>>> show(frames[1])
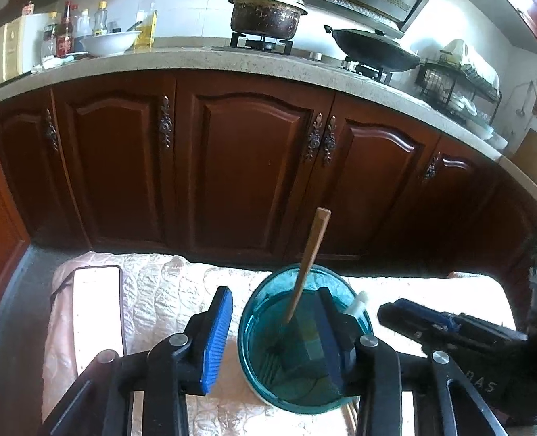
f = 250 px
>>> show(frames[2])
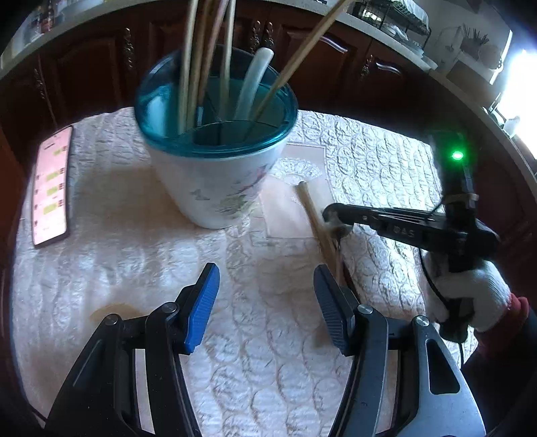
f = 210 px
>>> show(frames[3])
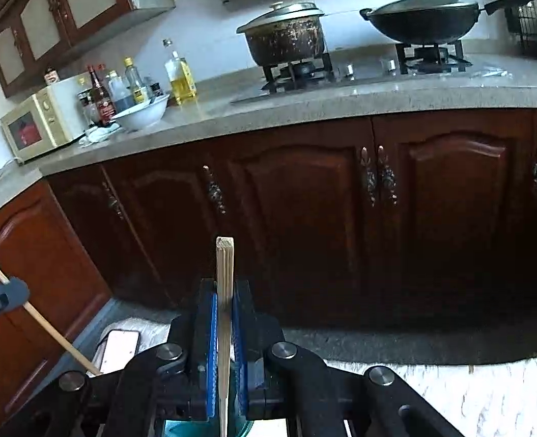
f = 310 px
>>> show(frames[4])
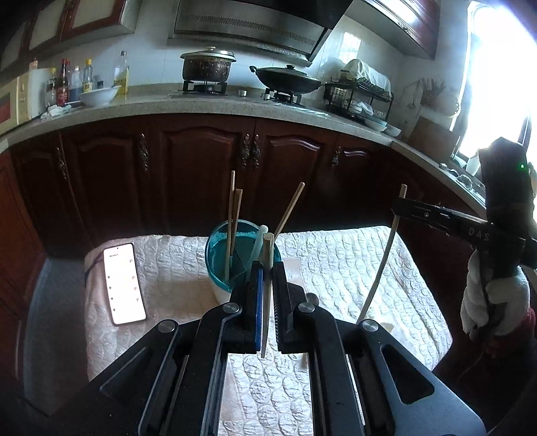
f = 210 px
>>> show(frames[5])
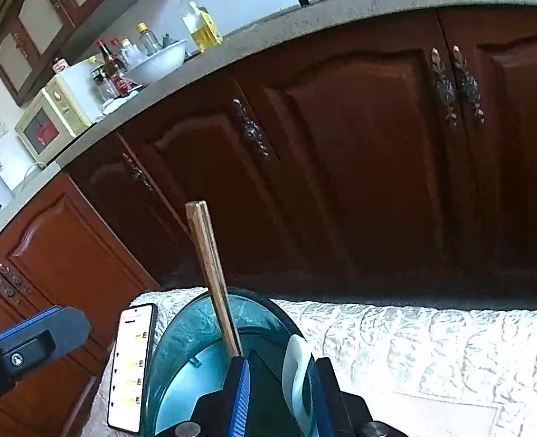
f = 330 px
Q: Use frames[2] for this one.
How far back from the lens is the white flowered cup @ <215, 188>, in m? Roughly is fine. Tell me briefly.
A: Roughly 0.13 metres from the viewpoint.
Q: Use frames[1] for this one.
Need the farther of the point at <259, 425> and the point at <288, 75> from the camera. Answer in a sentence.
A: The point at <288, 75>, it's more distant.
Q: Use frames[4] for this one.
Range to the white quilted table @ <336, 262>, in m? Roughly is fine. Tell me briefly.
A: Around 0.46 metres.
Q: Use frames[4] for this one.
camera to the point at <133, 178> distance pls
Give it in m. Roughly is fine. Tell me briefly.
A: 0.66 metres or so.
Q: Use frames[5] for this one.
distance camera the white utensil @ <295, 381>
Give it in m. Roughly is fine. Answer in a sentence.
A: The depth is 0.13 metres.
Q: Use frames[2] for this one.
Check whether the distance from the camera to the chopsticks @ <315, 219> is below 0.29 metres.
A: yes
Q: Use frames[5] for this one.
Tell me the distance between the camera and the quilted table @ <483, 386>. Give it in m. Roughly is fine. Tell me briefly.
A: 0.16 metres from the camera.
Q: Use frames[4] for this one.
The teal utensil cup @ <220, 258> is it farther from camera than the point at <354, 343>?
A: yes
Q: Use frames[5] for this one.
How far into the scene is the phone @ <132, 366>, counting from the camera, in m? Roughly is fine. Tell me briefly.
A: Depth: 0.32 metres.
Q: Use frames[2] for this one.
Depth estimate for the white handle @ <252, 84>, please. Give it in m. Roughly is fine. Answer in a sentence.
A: That's 0.14 metres.
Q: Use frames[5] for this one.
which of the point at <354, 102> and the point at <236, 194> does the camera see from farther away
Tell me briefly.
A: Probably the point at <236, 194>.
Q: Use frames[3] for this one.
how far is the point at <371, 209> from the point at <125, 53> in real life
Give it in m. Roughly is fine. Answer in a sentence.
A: It comes to 1.22 metres.
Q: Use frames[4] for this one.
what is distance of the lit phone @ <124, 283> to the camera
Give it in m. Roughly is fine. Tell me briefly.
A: Depth: 0.30 metres.
